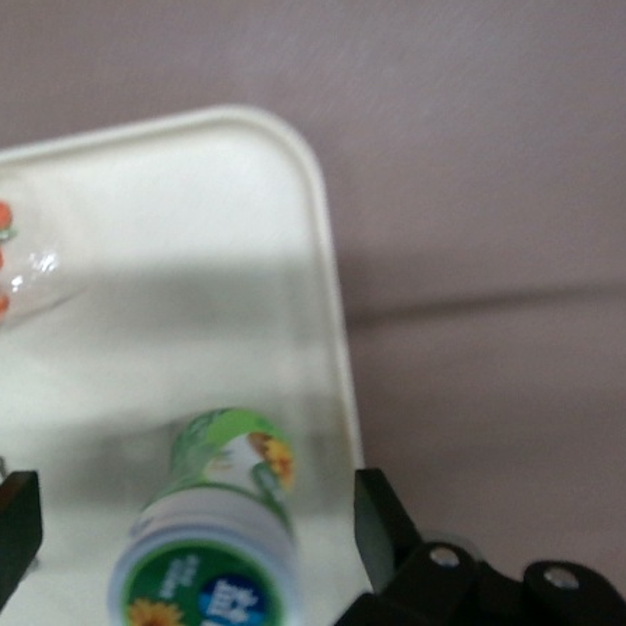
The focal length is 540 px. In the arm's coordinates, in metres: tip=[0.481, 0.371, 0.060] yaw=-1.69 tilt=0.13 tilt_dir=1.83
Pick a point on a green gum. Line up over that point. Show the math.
Green gum: pixel (219, 543)
Where the gripper would land: (233, 391)
Gap right in the image: about 0.007 m, after correcting for the viewing angle (in raw pixels, the point is left of the landing spot)
Gap up in the image: about -0.011 m
Image right, in the arm's axes = (cos(yaw), sin(yaw)) = (cos(-1.69), sin(-1.69)) = (-0.119, -0.993)
Image up, in the arm's axes = (-sin(yaw), cos(yaw)) = (0.993, -0.119)
Move = gap right * image right + gap up * image up = 0.007 * (-0.119, -0.993) + (-0.011) * (0.993, -0.119) = (-0.012, -0.006) m
New position = tip + move = (0.481, 0.371) + (-0.012, -0.006) = (0.469, 0.365) m
Length of the move = sqrt((-0.012)^2 + (-0.006)^2) = 0.013 m
Lined up before the move (within 0.02 m)? 0.013 < 0.02, so yes
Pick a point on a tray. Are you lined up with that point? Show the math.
Tray: pixel (322, 233)
Where the gripper would land: (233, 391)
Gap right in the image: about 0.036 m
Gap up in the image: about 0.064 m
Image right, in the arm's axes = (cos(yaw), sin(yaw)) = (cos(-1.69), sin(-1.69)) = (-0.119, -0.993)
Image up, in the arm's axes = (-sin(yaw), cos(yaw)) = (0.993, -0.119)
Move = gap right * image right + gap up * image up = 0.036 * (-0.119, -0.993) + 0.064 * (0.993, -0.119) = (0.059, -0.043) m
New position = tip + move = (0.481, 0.371) + (0.059, -0.043) = (0.540, 0.328) m
Length of the move = sqrt(0.059^2 + (-0.043)^2) = 0.073 m
Lined up (within 0.02 m)? 0.073 >= 0.02, so no
